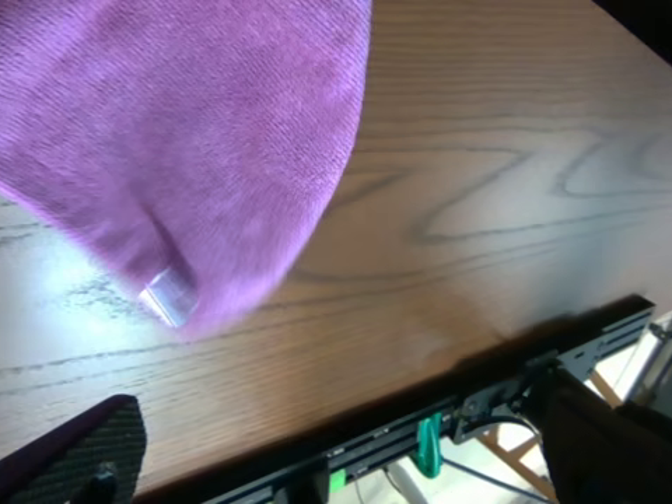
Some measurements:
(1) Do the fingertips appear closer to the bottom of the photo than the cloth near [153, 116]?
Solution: Yes.
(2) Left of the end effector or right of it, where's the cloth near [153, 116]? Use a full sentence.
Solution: Aligning the TCP with the cloth near [153, 116] requires a shift to the left.
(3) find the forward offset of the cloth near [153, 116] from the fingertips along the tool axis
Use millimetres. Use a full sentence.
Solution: The approach depth from the fingertips to the cloth near [153, 116] is about 128 millimetres.
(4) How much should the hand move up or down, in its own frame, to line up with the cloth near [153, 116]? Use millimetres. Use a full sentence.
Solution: The up/down move of the end effector in its own frame that lines it up with the cloth near [153, 116] is 39 millimetres up.
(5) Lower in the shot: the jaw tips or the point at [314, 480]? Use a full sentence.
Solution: In the shot, the point at [314, 480] appears lower than the jaw tips.
